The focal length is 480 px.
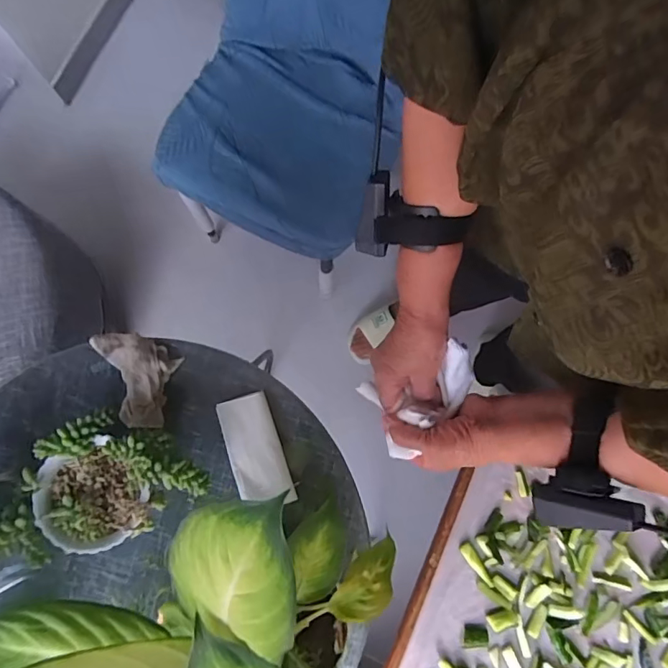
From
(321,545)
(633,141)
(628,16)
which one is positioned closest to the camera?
(628,16)

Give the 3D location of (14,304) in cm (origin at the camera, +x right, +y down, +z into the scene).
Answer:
(-54.4, -5.0, 81.3)

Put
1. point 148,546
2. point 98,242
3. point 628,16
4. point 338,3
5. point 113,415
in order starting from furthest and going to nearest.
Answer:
point 98,242 > point 338,3 > point 148,546 > point 113,415 > point 628,16

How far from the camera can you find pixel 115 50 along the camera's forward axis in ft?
4.255

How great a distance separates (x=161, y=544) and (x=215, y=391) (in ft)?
0.652

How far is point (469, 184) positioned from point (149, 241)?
4.671ft

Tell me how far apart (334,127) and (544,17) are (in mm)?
712

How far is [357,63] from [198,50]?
77.7cm

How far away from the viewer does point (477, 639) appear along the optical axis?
0.614m

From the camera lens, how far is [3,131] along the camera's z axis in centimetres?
124.5

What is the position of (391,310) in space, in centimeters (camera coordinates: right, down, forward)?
(14.1, -5.7, 116.5)

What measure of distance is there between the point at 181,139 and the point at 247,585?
779 mm

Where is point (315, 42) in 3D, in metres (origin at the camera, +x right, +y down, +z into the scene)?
(-0.032, -0.511, 0.838)

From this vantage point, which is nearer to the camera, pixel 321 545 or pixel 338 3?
pixel 321 545

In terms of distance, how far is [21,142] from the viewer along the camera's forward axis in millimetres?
1275

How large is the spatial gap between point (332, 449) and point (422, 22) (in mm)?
475

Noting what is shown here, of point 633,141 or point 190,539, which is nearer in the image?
point 633,141

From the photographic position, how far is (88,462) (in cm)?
52.5

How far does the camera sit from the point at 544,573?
2.071 feet

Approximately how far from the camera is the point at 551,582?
2.061 ft

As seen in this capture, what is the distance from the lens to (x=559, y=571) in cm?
63.3

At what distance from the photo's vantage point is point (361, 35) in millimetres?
810

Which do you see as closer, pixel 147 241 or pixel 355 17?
pixel 355 17
